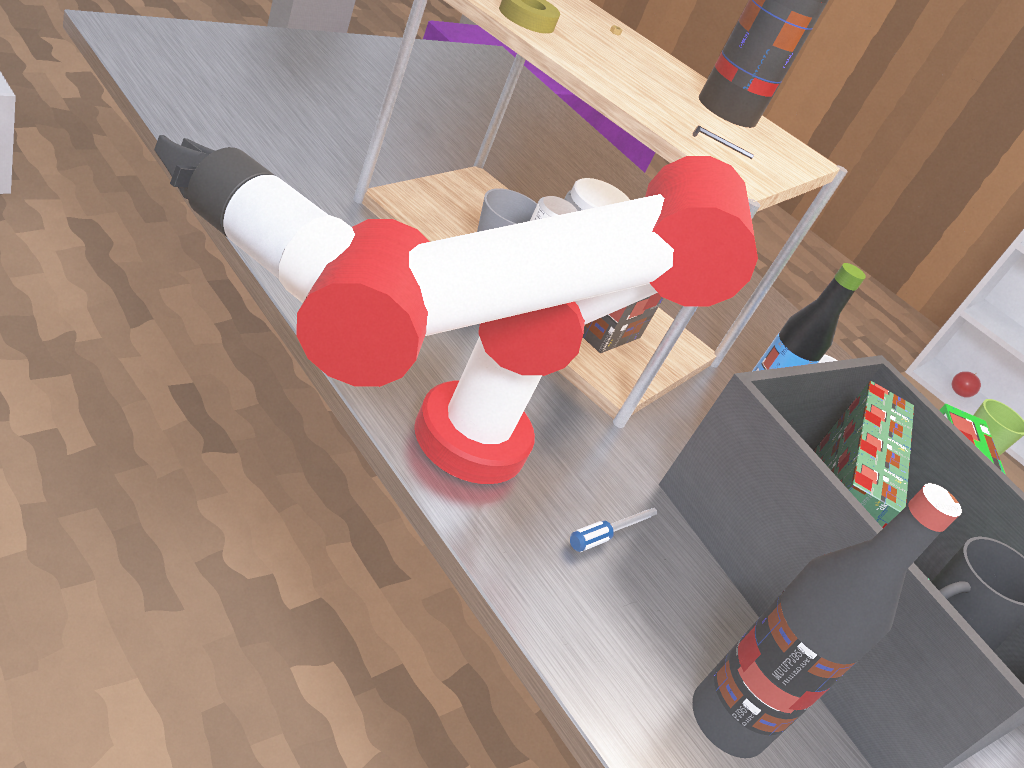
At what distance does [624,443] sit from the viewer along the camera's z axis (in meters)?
1.080

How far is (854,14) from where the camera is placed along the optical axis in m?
3.144

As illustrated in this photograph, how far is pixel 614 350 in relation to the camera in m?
1.186

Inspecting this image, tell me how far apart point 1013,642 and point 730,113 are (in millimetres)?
649

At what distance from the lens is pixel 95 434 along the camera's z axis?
1577 mm

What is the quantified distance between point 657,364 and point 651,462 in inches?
4.57

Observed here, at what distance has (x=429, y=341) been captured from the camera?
1.087 meters

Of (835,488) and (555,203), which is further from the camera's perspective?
(555,203)

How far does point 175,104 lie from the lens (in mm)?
1269

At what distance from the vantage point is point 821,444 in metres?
1.094

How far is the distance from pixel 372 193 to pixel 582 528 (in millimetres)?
575

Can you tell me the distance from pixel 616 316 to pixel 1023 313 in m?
2.144

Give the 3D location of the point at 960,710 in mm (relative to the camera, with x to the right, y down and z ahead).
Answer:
(374, 272, 785)

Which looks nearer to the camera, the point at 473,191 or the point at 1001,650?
the point at 1001,650

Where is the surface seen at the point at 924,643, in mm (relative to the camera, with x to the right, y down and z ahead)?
(353, 222, 806)

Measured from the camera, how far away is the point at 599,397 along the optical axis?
3.642 ft

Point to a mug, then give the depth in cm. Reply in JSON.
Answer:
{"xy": [979, 596], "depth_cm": 84.8}

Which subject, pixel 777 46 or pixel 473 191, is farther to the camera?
pixel 473 191
